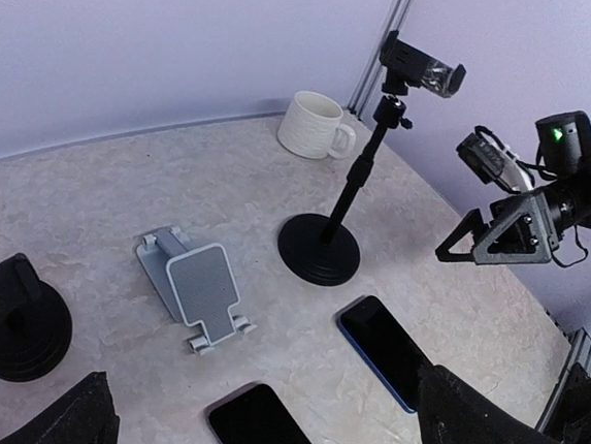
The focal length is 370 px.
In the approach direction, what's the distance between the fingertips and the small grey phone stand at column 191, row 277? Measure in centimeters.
About 21.5 cm

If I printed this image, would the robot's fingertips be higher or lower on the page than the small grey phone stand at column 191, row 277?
Lower

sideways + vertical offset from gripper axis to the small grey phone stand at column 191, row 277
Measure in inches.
Left: 2.6 in, then down: 4.6 in

